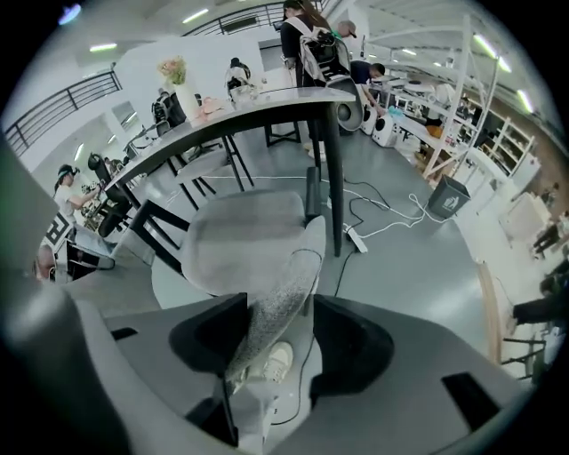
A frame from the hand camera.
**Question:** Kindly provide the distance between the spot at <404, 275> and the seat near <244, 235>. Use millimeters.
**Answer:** 867 millimeters.

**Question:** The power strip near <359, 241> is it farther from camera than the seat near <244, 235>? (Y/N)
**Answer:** Y.

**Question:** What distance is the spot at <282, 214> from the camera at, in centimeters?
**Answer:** 39.5 centimeters.

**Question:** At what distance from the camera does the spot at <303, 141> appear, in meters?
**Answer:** 1.630 meters.

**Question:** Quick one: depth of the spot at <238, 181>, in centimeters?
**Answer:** 89.3 centimeters.

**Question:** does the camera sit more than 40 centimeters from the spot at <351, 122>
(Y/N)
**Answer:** Y.

